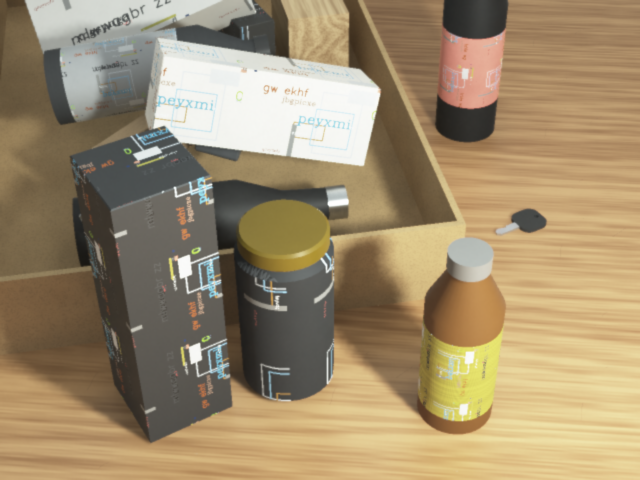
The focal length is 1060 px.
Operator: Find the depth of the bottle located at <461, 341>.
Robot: The distance from the camera to the bottle located at <461, 341> is 70.5 cm.
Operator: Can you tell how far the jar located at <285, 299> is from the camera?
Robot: The jar located at <285, 299> appears at a camera distance of 71.8 cm.
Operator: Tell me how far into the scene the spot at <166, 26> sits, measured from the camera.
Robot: The range from the camera to the spot at <166, 26> is 103.2 cm.
